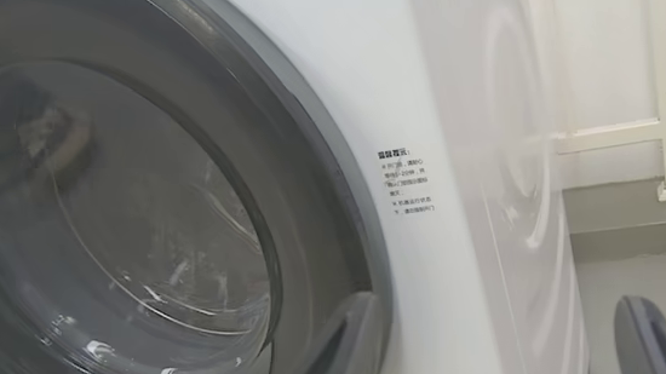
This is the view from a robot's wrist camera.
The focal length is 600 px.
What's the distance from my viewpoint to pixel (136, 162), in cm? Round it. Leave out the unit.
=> 52
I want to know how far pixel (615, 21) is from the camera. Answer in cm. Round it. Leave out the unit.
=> 120
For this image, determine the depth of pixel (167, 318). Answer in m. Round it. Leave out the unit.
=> 0.58
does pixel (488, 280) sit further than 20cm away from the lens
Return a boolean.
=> true
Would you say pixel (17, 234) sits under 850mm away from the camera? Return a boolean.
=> true
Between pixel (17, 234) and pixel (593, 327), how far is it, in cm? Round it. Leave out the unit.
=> 82
